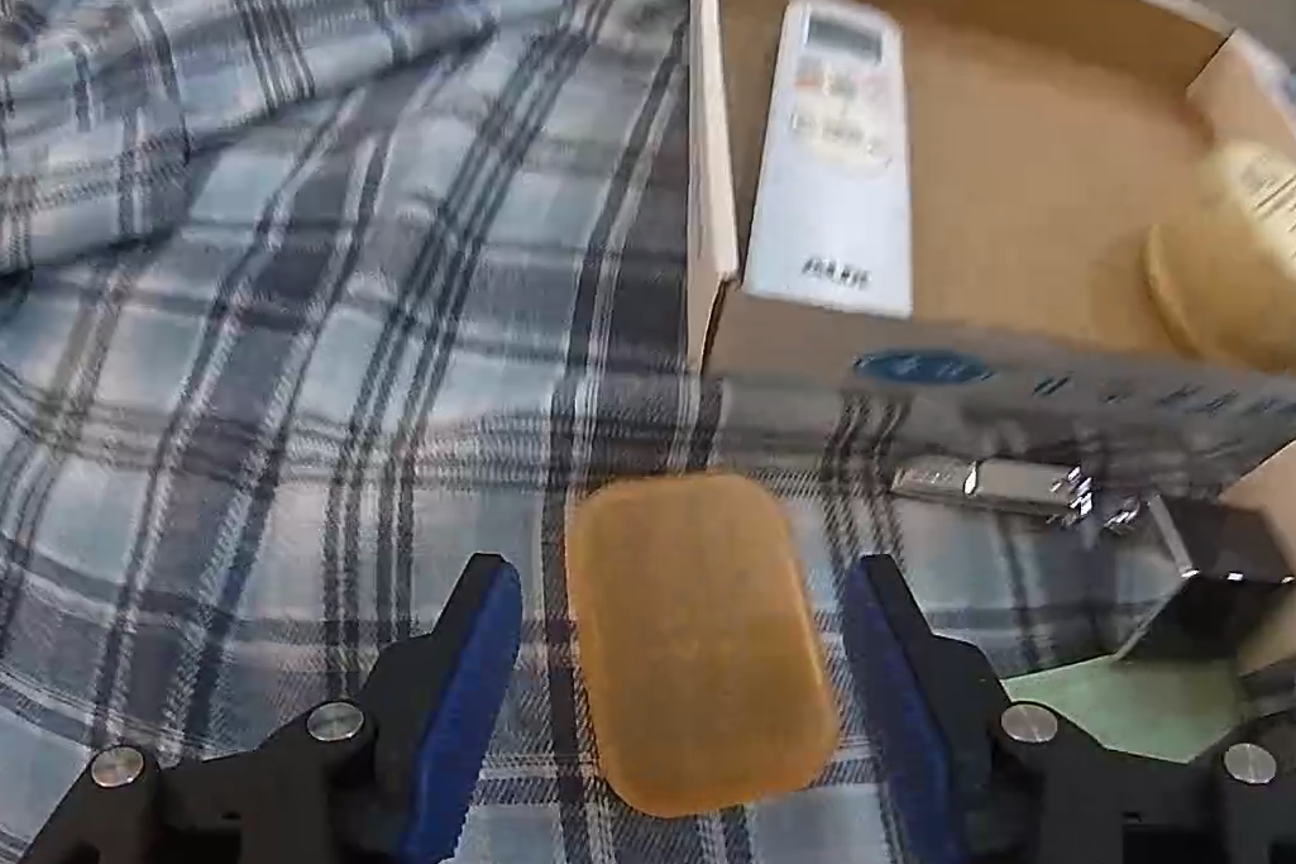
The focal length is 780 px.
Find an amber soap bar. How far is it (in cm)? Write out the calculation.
Position in the image: (699, 644)
Endpoints: (577, 665), (812, 617)
Size in the image = sqrt((812 - 577)^2 + (665 - 617)^2) = 240 px
True size ≈ 4.1 cm
Distance = focal length * true size / size in the image = 780 * 4.1 / 240 = 13.3 cm
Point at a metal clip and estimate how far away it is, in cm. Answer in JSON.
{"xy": [1013, 486], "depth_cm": 16.5}
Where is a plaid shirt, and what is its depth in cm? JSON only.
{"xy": [178, 277], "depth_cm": 16.9}
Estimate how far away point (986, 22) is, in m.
0.272
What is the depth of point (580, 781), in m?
0.126
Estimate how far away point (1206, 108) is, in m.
0.276
